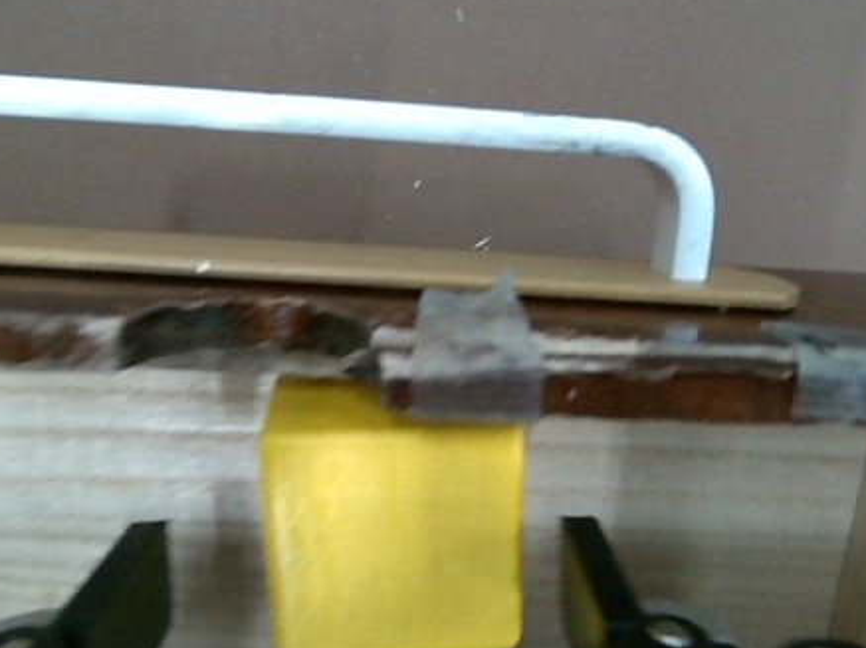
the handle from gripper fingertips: 9.2 cm.
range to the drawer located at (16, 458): 18.3 cm.
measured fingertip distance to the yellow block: 3.6 cm.
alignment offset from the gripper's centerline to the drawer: 8.5 cm to the left; 1.0 cm up.
